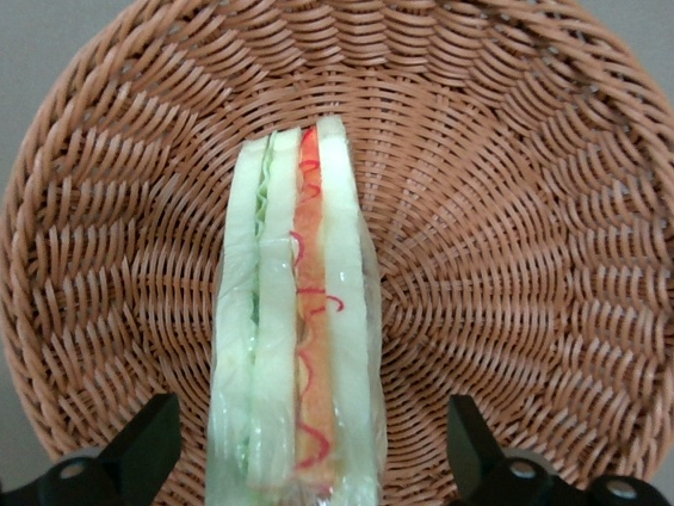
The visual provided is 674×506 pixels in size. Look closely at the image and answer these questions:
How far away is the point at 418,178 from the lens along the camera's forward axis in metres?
0.216

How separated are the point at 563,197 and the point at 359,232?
11.5cm

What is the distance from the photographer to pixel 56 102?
177 millimetres

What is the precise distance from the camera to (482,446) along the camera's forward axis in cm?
11.5

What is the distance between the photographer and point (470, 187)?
0.214 metres

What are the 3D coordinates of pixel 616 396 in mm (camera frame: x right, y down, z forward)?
(126, 65, 204)

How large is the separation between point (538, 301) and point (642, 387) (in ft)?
0.184

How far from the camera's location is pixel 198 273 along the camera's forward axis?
0.233m

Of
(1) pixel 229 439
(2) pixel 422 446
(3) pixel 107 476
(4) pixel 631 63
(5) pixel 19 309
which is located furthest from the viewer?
(2) pixel 422 446

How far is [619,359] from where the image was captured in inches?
8.03

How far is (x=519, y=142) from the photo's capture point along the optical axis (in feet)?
0.703

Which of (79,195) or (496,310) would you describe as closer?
(79,195)

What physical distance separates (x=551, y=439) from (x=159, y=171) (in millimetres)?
230

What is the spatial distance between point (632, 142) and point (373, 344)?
12.6 centimetres

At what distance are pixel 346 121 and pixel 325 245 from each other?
8.5 cm

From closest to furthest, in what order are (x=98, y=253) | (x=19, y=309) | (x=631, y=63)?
(x=631, y=63) < (x=19, y=309) < (x=98, y=253)

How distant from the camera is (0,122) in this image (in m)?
0.235

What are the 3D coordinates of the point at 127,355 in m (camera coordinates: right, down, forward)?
(-0.106, 0.051, 0.235)

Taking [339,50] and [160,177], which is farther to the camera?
[160,177]

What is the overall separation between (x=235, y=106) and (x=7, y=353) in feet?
0.478

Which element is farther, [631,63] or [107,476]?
[631,63]

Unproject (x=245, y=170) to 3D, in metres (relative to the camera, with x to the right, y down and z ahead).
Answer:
(-0.035, -0.032, 0.180)

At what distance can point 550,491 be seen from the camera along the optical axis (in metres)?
0.098
